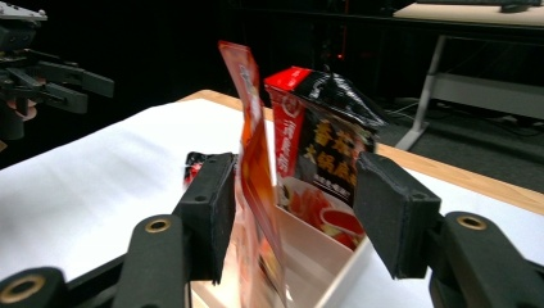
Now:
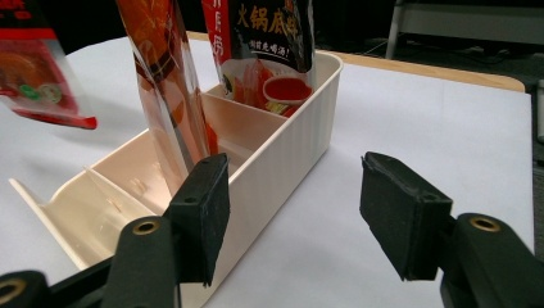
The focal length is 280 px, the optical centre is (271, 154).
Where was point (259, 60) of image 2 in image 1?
[321, 191]
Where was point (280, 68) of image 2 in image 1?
[339, 203]
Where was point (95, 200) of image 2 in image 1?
hidden
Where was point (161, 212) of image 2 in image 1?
[219, 307]
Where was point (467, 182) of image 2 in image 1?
out of view
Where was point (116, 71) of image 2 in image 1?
[176, 139]
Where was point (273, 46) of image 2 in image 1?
[335, 186]
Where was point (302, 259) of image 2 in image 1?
out of view
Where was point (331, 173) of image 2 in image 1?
[372, 289]
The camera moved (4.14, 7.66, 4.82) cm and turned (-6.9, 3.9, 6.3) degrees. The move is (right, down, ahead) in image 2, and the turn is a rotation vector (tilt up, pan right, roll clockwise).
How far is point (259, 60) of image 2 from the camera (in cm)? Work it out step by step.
Match in image 1: (321, 191)
Lens distortion: small
With the camera's turn undone = (321, 191) rotated by (6.9, -3.9, -6.3) degrees = (303, 152)
Disparity in y = 152 - 60 = 92 px
Pixels from centre = 152 - 154 = -2 px
Depth = (focal length * move down - pixels from centre * move ahead) / disparity = (280 * 7.66 - (-2) * 4.82) / 92 = (2144.8 - (-9.64)) / 92 = 2154.44 / 92 = 23.4 cm
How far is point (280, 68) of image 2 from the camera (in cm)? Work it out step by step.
Match in image 1: (339, 203)
Lens distortion: small
With the camera's turn undone = (339, 203) rotated by (6.9, -3.9, -6.3) degrees = (321, 162)
Disparity in y = 162 - 68 = 94 px
Pixels from centre = 162 - 154 = 8 px
Depth = (focal length * move down - pixels from centre * move ahead) / disparity = (280 * 7.66 - 8 * 4.82) / 94 = (2144.8 - 38.56) / 94 = 2106.24 / 94 = 22.4 cm
